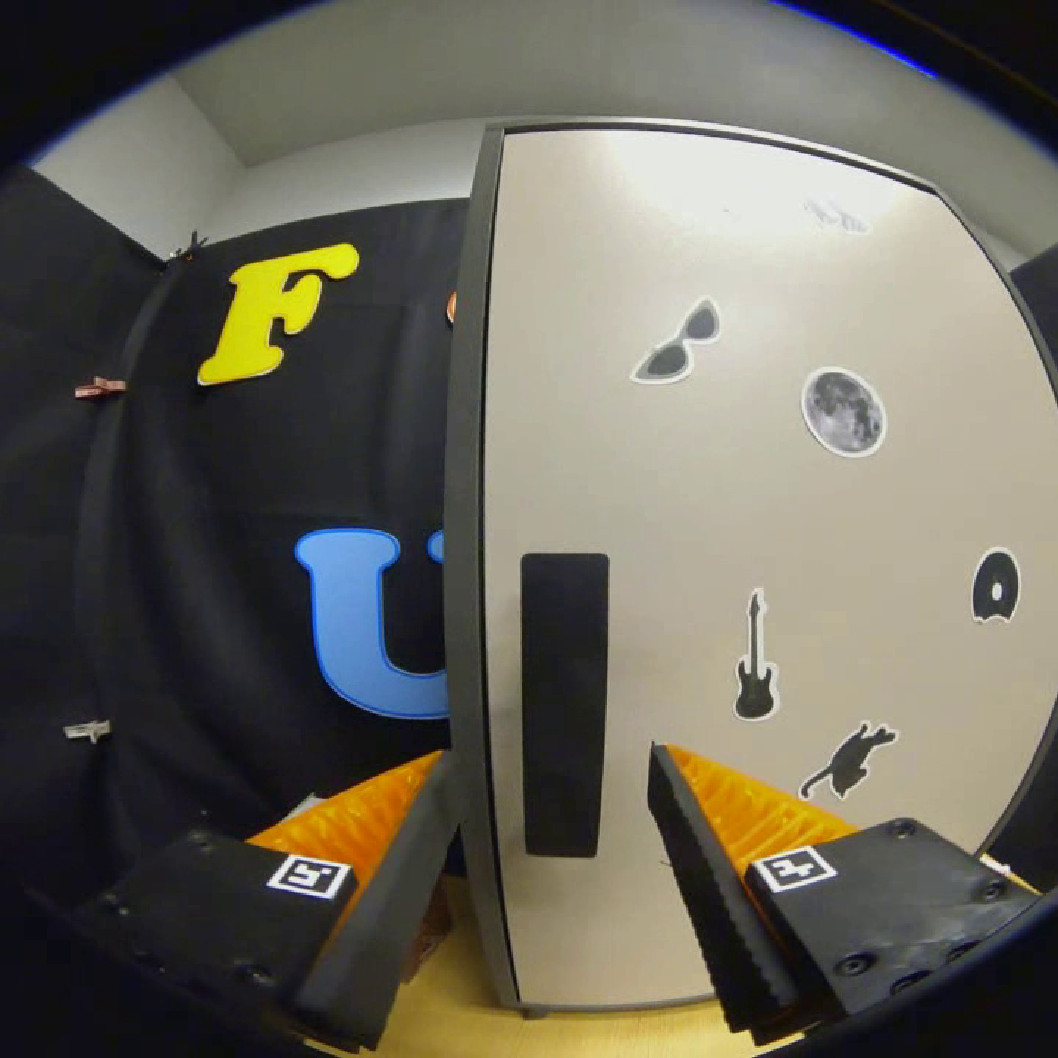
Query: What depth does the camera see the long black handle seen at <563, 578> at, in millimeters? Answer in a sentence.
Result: The long black handle seen at <563, 578> is at a depth of 166 millimeters.
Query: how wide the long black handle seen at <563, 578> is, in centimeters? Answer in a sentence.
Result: The long black handle seen at <563, 578> is approximately 3.1 centimeters in width.
